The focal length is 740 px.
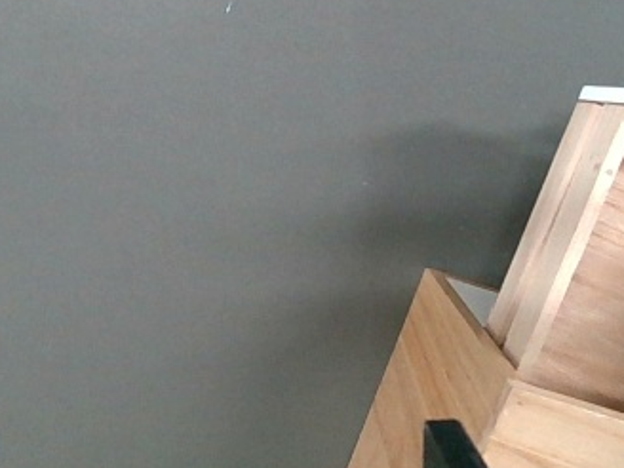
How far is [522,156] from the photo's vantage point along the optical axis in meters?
0.579

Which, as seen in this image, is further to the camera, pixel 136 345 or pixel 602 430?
pixel 136 345

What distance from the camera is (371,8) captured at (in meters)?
0.543

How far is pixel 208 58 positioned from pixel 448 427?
0.444 m

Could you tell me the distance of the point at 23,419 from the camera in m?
0.613

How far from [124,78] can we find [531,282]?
322 mm

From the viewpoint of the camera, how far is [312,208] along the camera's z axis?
1.904 ft

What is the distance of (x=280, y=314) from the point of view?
602 mm

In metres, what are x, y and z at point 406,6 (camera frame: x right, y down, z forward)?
(0.069, -0.169, 0.544)

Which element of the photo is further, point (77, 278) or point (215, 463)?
point (215, 463)

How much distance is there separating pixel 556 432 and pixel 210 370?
0.982 ft

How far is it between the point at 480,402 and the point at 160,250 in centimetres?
27.8

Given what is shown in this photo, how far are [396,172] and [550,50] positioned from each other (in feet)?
0.479

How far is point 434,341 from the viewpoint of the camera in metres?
0.528

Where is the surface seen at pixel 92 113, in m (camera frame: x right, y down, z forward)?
(-0.168, -0.092, 0.550)

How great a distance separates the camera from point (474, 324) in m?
0.485

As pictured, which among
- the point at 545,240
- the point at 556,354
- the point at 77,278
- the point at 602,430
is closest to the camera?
the point at 602,430

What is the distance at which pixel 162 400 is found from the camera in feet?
2.019

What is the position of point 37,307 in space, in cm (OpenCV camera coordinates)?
(-22.4, 5.9, 58.8)

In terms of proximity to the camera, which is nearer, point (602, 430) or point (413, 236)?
point (602, 430)

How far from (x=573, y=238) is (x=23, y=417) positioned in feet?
1.506

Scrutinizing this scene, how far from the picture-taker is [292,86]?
554 millimetres

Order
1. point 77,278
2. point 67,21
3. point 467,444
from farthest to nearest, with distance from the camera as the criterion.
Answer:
point 77,278, point 67,21, point 467,444
